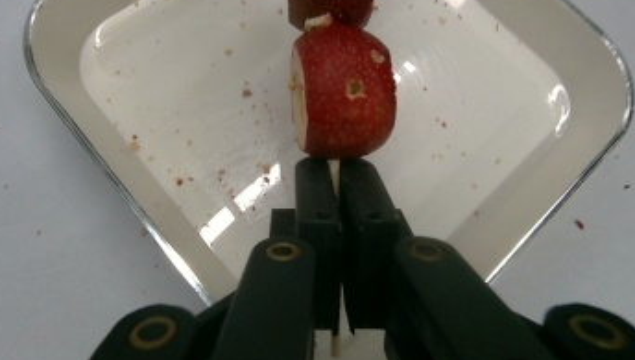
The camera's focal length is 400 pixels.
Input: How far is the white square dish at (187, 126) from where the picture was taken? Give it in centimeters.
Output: 12.5cm.
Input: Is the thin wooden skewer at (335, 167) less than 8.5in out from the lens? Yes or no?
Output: Yes.
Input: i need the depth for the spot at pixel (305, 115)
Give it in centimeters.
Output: 8.9cm.
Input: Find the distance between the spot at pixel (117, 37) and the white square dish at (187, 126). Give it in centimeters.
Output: 4.2cm.
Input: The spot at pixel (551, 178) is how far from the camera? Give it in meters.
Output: 0.133m.
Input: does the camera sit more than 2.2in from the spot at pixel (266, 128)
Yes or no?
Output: Yes.
